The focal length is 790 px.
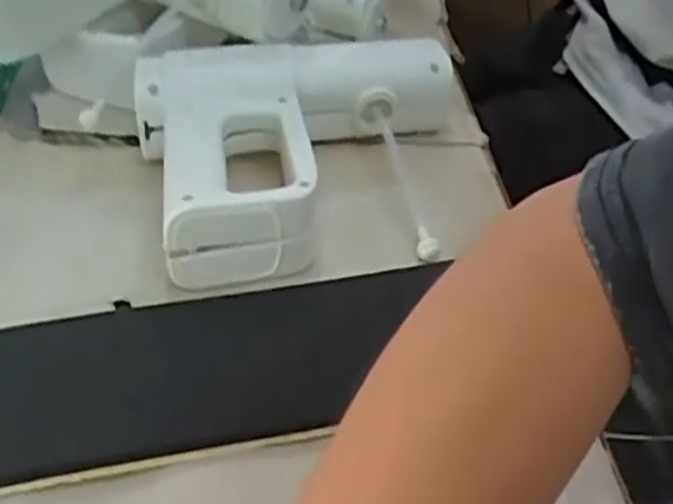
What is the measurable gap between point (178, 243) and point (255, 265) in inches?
1.76

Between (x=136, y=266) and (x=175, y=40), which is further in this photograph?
(x=175, y=40)

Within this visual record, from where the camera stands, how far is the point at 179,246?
0.411 m

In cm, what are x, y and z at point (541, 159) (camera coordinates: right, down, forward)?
(22.1, -9.9, 85.1)

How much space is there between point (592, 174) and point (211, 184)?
202 mm

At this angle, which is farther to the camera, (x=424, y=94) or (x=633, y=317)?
(x=424, y=94)

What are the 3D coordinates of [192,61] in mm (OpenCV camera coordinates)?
(-89, -118, 490)

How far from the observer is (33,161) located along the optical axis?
0.500 metres

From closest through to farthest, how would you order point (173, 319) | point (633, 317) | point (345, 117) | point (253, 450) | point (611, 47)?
point (633, 317), point (253, 450), point (173, 319), point (345, 117), point (611, 47)

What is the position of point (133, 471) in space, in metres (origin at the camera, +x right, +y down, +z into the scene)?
(-0.089, 0.096, 0.343)

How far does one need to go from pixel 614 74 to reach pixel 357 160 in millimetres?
397

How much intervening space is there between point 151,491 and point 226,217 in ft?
0.460

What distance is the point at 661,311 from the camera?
255 mm

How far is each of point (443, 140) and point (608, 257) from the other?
29.7 cm

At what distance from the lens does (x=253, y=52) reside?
1.642ft

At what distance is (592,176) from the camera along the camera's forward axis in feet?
0.945

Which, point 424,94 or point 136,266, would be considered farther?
point 424,94

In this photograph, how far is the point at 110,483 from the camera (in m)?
0.339

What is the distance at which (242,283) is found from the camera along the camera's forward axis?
43.5cm

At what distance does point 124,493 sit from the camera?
1.101 ft

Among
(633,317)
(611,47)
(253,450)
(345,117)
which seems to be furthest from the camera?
(611,47)

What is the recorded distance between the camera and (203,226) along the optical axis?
406 mm
